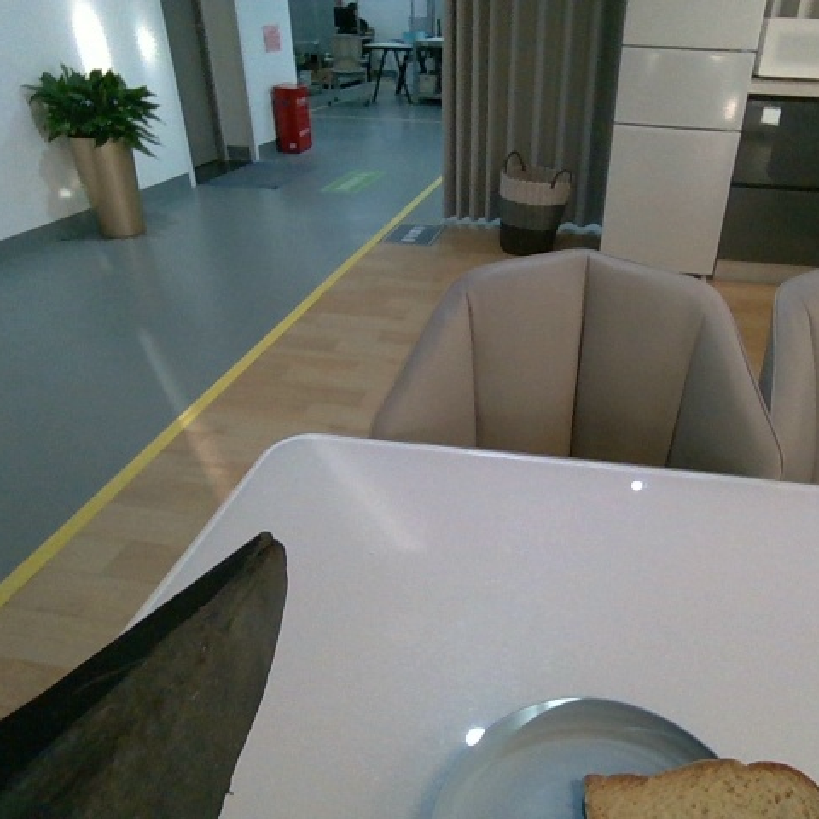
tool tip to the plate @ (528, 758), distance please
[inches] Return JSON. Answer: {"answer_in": 15.2}
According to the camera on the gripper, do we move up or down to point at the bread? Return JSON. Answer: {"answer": "down"}
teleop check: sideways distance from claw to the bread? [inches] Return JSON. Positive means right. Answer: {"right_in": 4.5}
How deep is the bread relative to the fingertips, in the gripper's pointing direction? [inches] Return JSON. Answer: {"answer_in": 5.8}
